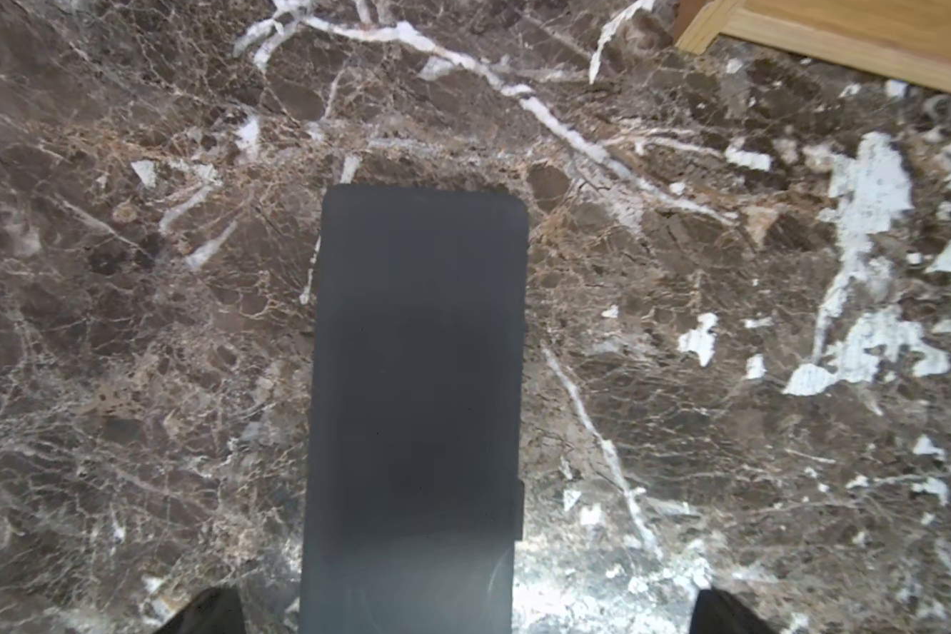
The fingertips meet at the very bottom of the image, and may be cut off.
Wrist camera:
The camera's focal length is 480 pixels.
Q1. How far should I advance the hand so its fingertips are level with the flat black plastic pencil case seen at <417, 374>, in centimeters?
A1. 7.0

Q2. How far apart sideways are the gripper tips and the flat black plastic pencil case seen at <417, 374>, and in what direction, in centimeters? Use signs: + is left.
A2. +1.5

